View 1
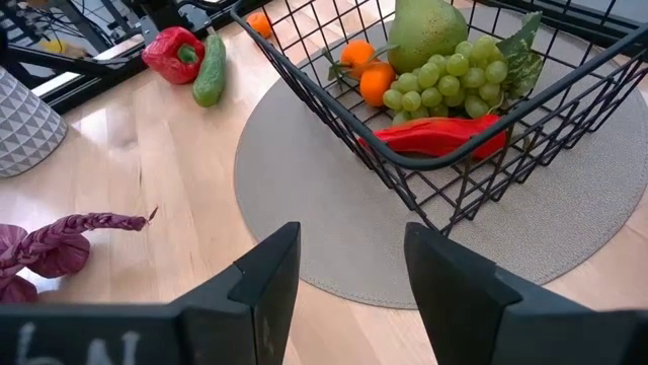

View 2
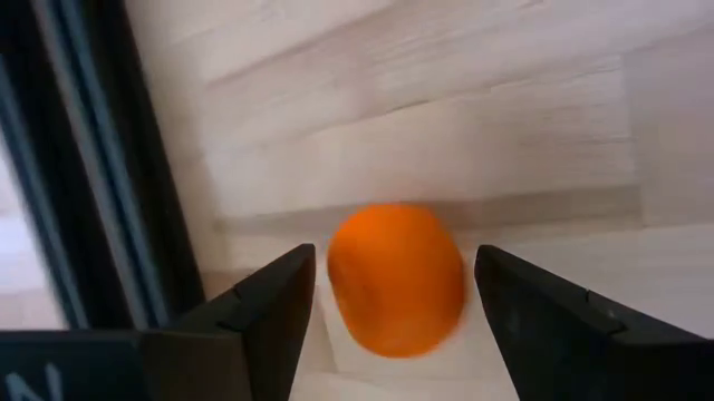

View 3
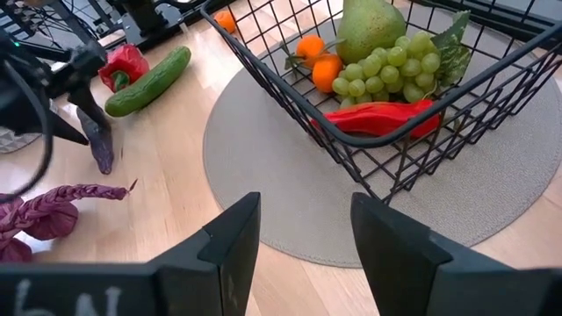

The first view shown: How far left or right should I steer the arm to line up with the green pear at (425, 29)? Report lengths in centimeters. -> Right: 8.4 cm
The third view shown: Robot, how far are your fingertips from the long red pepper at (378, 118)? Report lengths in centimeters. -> Around 18.6 cm
